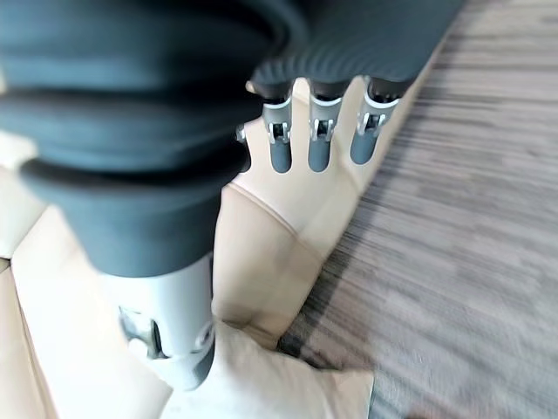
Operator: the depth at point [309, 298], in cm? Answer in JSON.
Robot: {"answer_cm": 66.6}
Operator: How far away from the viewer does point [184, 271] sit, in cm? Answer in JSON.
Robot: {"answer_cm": 6.6}
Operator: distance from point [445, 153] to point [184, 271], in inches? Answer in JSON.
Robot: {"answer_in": 31.0}
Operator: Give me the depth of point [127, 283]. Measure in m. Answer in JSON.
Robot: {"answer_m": 0.063}
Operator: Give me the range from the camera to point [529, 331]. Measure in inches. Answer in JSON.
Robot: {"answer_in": 18.7}
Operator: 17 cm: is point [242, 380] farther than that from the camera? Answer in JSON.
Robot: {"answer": true}
